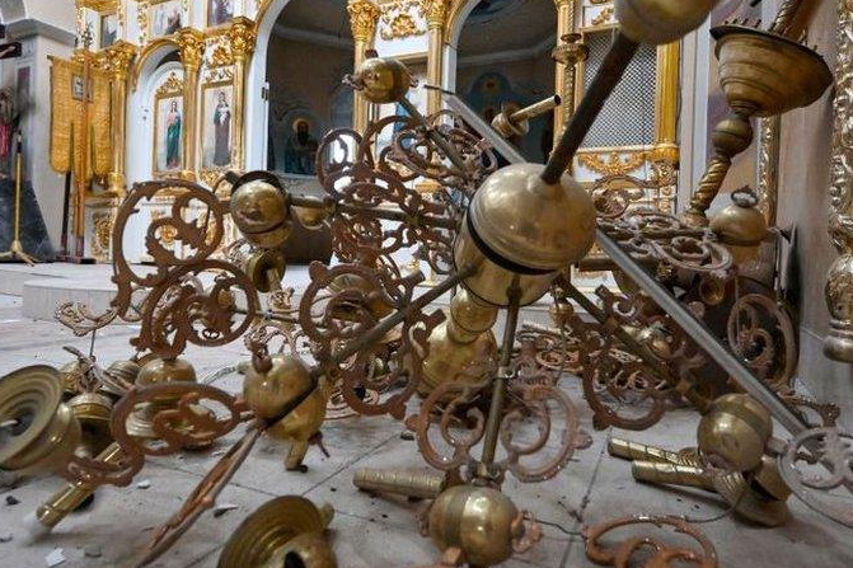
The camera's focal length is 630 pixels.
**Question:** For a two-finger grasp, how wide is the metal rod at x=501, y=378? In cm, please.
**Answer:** Approximately 1.5 centimeters.

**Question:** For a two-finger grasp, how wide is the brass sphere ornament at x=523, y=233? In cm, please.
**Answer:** Approximately 15.8 centimeters.

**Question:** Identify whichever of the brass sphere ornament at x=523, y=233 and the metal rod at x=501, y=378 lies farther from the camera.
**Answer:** The metal rod.

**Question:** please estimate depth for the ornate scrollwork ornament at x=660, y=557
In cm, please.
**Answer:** Approximately 73.4 centimeters.

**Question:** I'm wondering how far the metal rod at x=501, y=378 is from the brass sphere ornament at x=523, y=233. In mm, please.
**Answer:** Approximately 205 millimeters.

